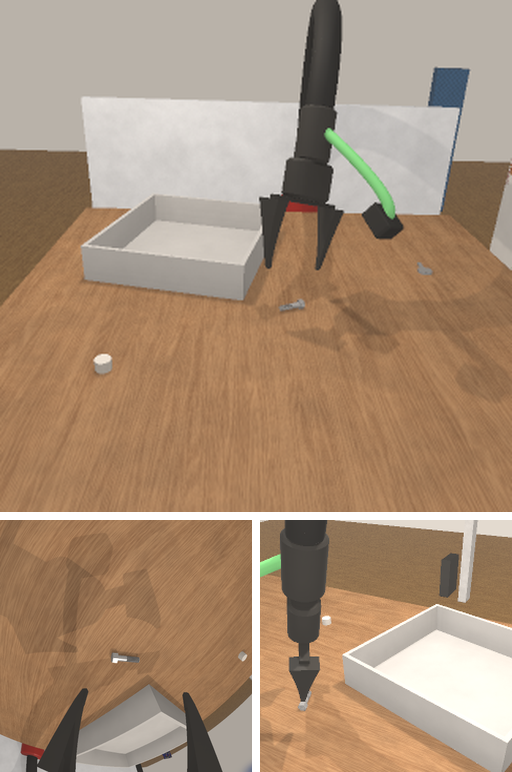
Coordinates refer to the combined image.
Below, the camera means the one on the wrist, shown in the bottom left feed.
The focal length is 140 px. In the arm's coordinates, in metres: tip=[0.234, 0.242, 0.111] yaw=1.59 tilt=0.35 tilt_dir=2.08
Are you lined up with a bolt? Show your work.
Bolt: pixel (123, 658)
Going straight down, the gripper lands at: (124, 661)
Offset right in the image ≈ -0.001 m
Offset up in the image ≈ 0.005 m
Image right, in the arm's axes = (cos(yaw), sin(yaw)) = (cos(1.59), sin(1.59)) = (-0.019, 1.000)
Image up, in the arm's axes = (-sin(yaw), cos(yaw)) = (-1.000, -0.019)
Move = offset right * image right + offset up * image up = -0.001 * (-0.019, 1.000) + 0.005 * (-1.000, -0.019) = (-0.005, -0.001) m
Target = tip + move = (0.234, 0.242) + (-0.005, -0.001) = (0.229, 0.241) m
Length of the move = sqrt((-0.005)^2 + (-0.001)^2) = 0.005 m
Lined up (within 0.02 m)? 0.005 < 0.02, so yes
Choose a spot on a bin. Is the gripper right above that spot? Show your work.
Bin: pixel (137, 740)
Going straight down, the gripper lands at: (124, 661)
Offset right in the image ≈ 0.015 m
Offset up in the image ≈ -0.301 m
Image right, in the arm's axes = (cos(yaw), sin(yaw)) = (cos(1.59), sin(1.59)) = (-0.019, 1.000)
Image up, in the arm's axes = (-sin(yaw), cos(yaw)) = (-1.000, -0.019)
Move = offset right * image right + offset up * image up = 0.015 * (-0.019, 1.000) + (-0.301) * (-1.000, -0.019) = (0.301, 0.021) m
Target = tip + move = (0.234, 0.242) + (0.301, 0.021) = (0.535, 0.263) m
Length of the move = sqrt(0.301^2 + 0.021^2) = 0.302 m
Lined up (within 0.02 m)? 0.302 >= 0.02, so no
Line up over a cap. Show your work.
Cap: pixel (242, 656)
Going straight down, the gripper lands at: (124, 661)
Offset right in the image ≈ 0.261 m
Offset up in the image ≈ -0.036 m (measured in the arm's xy plane; from this camera angle, the point appears above the landing spot)
Image right, in the arm's axes = (cos(yaw), sin(yaw)) = (cos(1.59), sin(1.59)) = (-0.019, 1.000)
Image up, in the arm's axes = (-sin(yaw), cos(yaw)) = (-1.000, -0.019)
Move = offset right * image right + offset up * image up = 0.261 * (-0.019, 1.000) + (-0.036) * (-1.000, -0.019) = (0.031, 0.262) m
Target = tip + move = (0.234, 0.242) + (0.031, 0.262) = (0.265, 0.504) m
Length of the move = sqrt(0.031^2 + 0.262^2) = 0.264 m
Lined up already (within 0.02 m)? 0.264 >= 0.02, so no
